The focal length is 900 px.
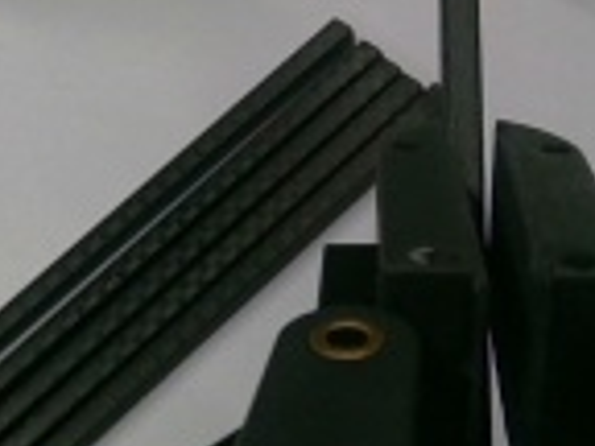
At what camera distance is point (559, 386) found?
7.5 cm

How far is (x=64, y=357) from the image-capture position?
17.2cm

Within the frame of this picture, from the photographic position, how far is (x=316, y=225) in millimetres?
179

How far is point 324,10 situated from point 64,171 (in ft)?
0.23

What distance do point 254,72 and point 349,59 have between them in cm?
2.3

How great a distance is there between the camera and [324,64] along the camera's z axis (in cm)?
19.6

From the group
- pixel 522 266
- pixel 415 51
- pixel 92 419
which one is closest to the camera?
pixel 522 266

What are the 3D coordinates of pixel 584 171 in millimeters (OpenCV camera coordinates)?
(29, -5, 89)

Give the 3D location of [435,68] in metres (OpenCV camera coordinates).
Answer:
(0.031, -0.035, 0.196)

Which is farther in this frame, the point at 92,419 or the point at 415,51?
the point at 415,51

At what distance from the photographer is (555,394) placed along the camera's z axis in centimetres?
7.5

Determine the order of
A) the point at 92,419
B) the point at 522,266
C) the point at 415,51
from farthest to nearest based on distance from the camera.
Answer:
the point at 415,51 → the point at 92,419 → the point at 522,266

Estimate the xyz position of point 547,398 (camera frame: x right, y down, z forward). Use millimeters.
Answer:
(21, 15, 76)

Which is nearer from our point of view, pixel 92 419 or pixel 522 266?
pixel 522 266

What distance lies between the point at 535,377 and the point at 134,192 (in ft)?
0.42

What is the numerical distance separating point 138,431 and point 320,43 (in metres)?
0.09

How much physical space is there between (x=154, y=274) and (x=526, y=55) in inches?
3.66

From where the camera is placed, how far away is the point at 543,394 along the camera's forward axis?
76 mm

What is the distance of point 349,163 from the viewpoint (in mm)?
183

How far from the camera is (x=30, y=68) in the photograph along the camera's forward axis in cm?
20.9

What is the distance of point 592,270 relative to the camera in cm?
7.2
